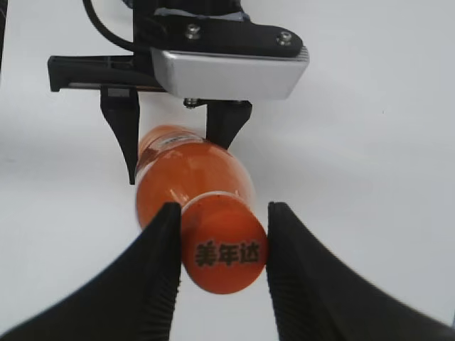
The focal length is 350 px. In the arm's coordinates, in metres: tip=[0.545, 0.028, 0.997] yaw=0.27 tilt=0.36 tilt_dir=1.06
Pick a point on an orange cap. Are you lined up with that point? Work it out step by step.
Orange cap: at (224, 251)
Where the gripper would land: (225, 230)
Error right in the image ≈ -0.004 m
Error up in the image ≈ -0.002 m
Image right, in the arm's axes = (cos(yaw), sin(yaw)) = (cos(0.27), sin(0.27)) = (0.964, 0.267)
Image up, in the arm's axes = (-sin(yaw), cos(yaw)) = (-0.267, 0.964)
Move = error right · image right + error up · image up = -0.004 · (0.964, 0.267) + (-0.002) · (-0.267, 0.964) = (-0.003, -0.003) m
Target = tip + move = (0.545, 0.028) + (-0.003, -0.003) = (0.542, 0.025) m
Length of the move = √((-0.003)² + (-0.003)²) = 0.004 m
Lined up (within 0.02 m)? 0.004 < 0.02, so yes
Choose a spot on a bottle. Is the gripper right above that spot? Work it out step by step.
Bottle: at (186, 174)
Where the gripper would land: (225, 230)
Error right in the image ≈ -0.007 m
Error up in the image ≈ 0.012 m
Image right, in the arm's axes = (cos(yaw), sin(yaw)) = (cos(0.27), sin(0.27)) = (0.964, 0.267)
Image up, in the arm's axes = (-sin(yaw), cos(yaw)) = (-0.267, 0.964)
Move = error right · image right + error up · image up = -0.007 · (0.964, 0.267) + 0.012 · (-0.267, 0.964) = (-0.010, 0.010) m
Target = tip + move = (0.545, 0.028) + (-0.010, 0.010) = (0.535, 0.038) m
Length of the move = √((-0.010)² + 0.010²) = 0.014 m
Lined up (within 0.02 m)? 0.014 < 0.02, so yes
